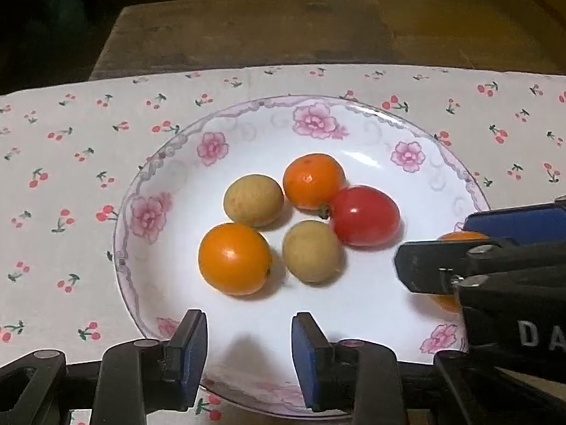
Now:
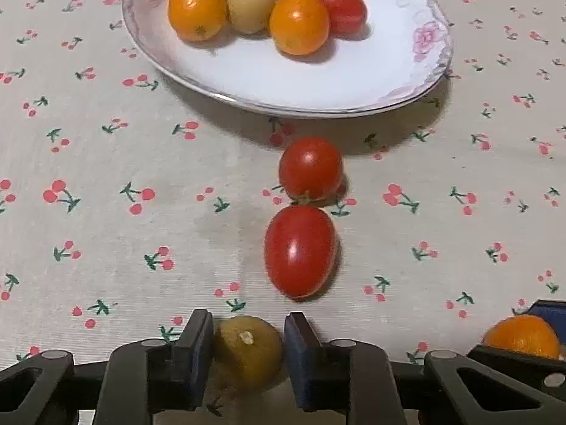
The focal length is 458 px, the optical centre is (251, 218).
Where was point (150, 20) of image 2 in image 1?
[149, 268]
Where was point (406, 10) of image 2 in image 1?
[442, 195]
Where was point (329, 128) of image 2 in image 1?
hidden
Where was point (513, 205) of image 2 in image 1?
hidden
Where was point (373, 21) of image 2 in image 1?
[406, 213]
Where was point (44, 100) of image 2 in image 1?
hidden
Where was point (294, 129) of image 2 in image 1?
hidden
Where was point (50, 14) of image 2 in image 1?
[39, 237]
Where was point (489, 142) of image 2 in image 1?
hidden
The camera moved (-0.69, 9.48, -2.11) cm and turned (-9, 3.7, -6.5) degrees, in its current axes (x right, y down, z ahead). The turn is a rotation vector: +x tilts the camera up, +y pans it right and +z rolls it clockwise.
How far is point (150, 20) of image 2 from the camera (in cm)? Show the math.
Match in image 1: (149, 268)
Lens distortion: too large to triangulate
Depth by eye: about 23.6 cm
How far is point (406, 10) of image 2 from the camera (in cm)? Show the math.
Match in image 1: (442, 195)
Lens distortion: too large to triangulate
Depth by eye: about 26.2 cm
